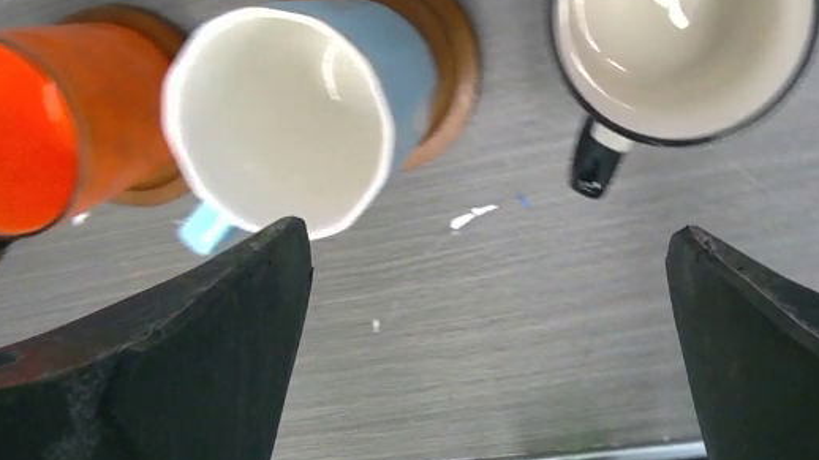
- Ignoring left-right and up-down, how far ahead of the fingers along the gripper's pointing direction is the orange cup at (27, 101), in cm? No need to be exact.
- around 16 cm
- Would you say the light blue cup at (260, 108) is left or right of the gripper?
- left
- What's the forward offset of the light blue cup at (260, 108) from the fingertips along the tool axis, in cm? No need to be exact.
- around 9 cm
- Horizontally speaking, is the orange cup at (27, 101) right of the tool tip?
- no
